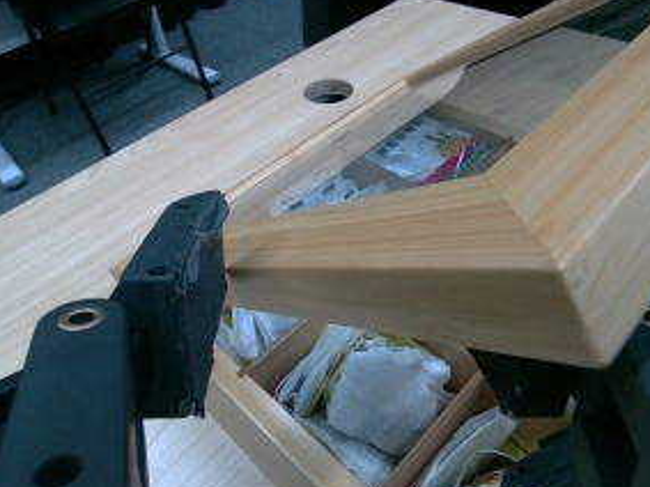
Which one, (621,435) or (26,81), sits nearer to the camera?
(621,435)

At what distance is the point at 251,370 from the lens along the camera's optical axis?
20.3 cm

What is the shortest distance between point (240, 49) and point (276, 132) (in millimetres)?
1790

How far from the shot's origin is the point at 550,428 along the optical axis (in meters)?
0.200

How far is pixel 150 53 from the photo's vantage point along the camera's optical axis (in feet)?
6.666

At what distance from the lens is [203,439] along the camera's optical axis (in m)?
0.256

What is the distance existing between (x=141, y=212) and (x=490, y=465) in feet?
1.002

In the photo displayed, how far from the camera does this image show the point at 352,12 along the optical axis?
134.3cm

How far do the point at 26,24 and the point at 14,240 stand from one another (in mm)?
1376

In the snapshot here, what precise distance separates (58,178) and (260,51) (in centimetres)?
97.1

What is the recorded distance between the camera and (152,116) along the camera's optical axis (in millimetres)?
1756

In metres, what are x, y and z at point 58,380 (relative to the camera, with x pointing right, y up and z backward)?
(-0.033, -0.017, -0.061)

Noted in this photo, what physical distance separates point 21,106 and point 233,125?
5.916ft

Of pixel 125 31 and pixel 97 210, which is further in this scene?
pixel 125 31

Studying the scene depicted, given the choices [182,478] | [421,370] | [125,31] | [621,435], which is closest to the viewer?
[621,435]

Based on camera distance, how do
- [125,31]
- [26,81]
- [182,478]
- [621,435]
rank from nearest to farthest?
[621,435] < [182,478] < [26,81] < [125,31]

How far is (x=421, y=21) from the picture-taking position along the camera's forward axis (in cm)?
59.8

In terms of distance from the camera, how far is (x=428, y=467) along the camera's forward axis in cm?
18.4

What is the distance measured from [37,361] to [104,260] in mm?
313

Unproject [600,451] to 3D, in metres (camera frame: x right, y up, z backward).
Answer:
(0.039, -0.030, -0.073)

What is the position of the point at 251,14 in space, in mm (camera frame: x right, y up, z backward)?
(-346, 1071, -2316)

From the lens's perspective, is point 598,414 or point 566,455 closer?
point 598,414

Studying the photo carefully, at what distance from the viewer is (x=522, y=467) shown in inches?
6.59
